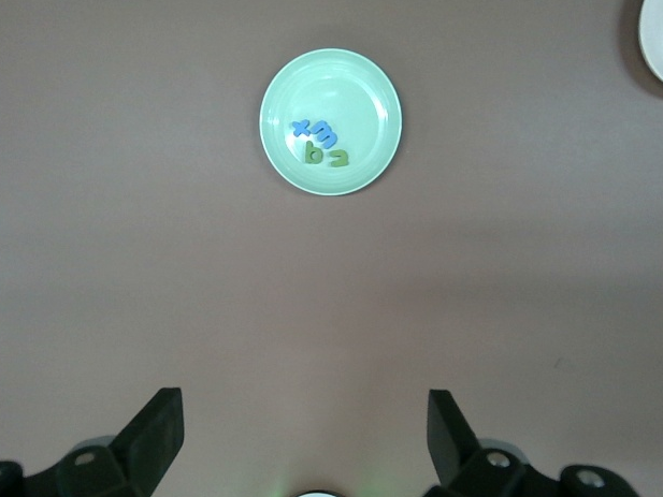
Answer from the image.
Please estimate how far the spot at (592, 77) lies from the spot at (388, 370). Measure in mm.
about 522 mm
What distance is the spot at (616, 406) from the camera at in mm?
about 658 mm
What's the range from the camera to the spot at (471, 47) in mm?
about 583 mm
